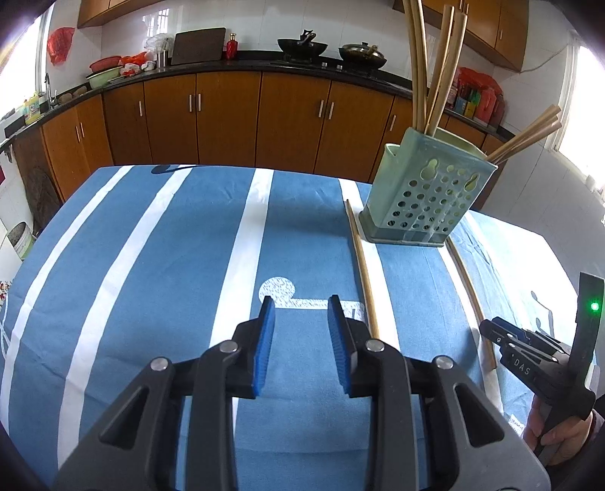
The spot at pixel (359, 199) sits 335 millimeters from the camera.
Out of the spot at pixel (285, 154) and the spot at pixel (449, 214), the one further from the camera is the spot at pixel (285, 154).
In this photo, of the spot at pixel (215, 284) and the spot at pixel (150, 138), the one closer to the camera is the spot at pixel (215, 284).
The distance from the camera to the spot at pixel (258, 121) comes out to 1204 millimeters.
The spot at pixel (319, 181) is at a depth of 352 millimeters.
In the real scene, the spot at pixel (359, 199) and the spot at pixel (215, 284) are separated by 237 millimeters, point to point.
